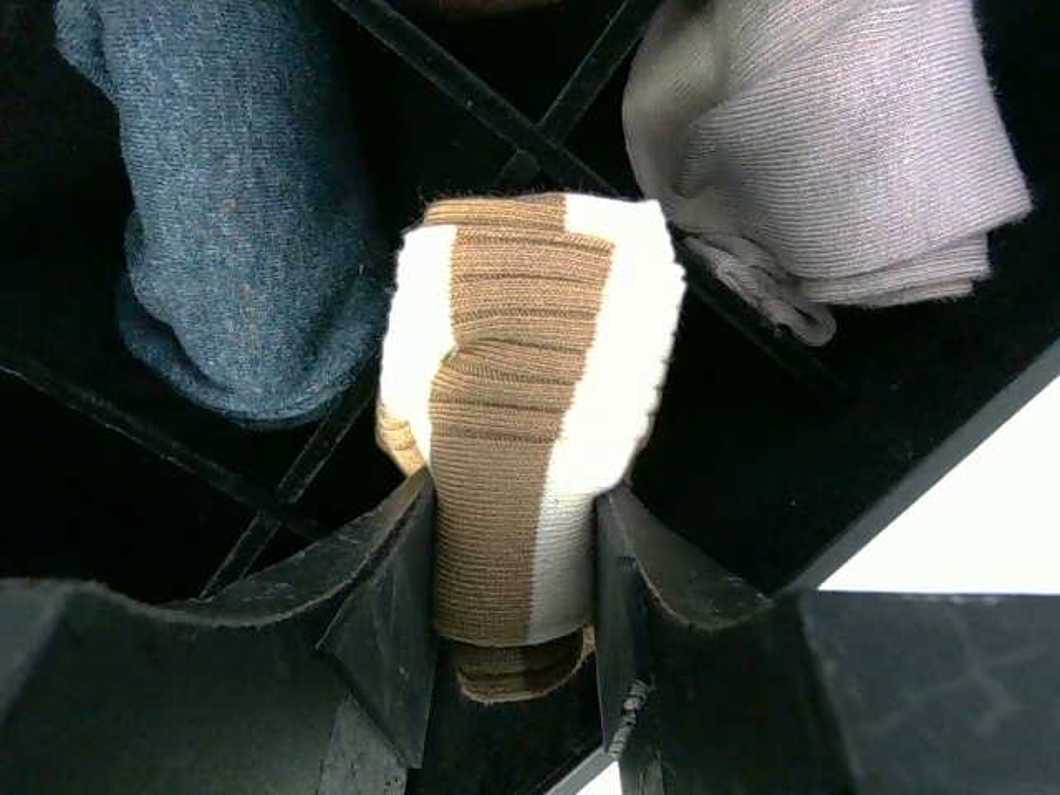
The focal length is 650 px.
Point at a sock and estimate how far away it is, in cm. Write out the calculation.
Pixel: (252, 298)
Endpoints: (127, 222), (364, 171)
Size in the image = sqrt((364 - 127)**2 + (222 - 171)**2) = 242 px
True size ~ 4.8 cm
Distance = focal length * true size / size in the image = 650 * 4.8 / 242 = 12.9 cm
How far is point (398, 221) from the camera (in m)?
0.148
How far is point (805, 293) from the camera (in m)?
0.123
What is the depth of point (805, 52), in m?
0.104
